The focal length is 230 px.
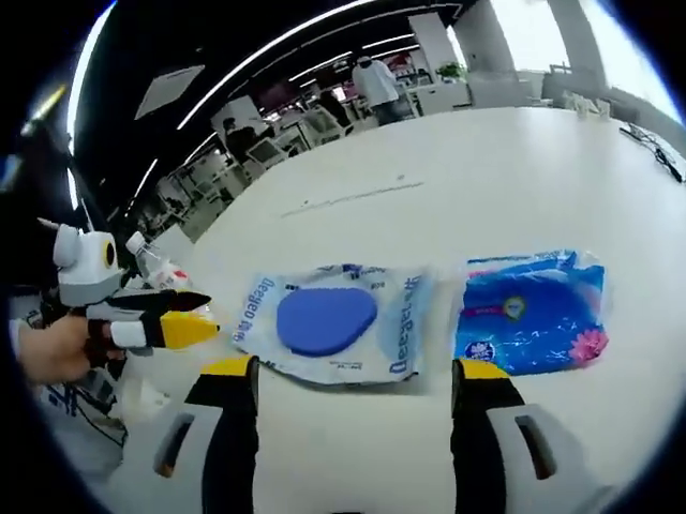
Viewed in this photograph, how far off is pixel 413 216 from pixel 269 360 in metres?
0.24

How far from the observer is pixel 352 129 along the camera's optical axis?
7.695 ft

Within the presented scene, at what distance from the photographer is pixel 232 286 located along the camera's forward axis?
0.34 metres

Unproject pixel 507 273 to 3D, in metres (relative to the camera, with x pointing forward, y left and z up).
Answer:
(0.136, -0.112, -0.010)

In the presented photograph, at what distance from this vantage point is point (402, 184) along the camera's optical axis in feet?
1.17

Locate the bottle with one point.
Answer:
(155, 273)

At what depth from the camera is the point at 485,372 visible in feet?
0.26

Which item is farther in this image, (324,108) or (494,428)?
(324,108)

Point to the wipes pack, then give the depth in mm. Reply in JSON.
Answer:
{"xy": [327, 321], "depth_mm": 199}

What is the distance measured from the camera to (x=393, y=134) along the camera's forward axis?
2.090 feet

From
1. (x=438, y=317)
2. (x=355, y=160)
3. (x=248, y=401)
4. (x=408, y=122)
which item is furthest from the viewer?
(x=408, y=122)

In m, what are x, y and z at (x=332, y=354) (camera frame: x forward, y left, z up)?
(0.177, 0.017, -0.079)

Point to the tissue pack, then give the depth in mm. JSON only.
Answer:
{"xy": [531, 311], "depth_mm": 128}

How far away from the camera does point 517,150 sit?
1.039 feet

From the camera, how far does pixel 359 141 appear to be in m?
0.71

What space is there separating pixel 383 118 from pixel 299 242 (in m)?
2.64

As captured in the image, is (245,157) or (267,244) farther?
(245,157)

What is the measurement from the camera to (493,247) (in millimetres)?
197

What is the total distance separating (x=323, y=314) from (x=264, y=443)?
0.455 ft

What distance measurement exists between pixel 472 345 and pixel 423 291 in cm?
5.7
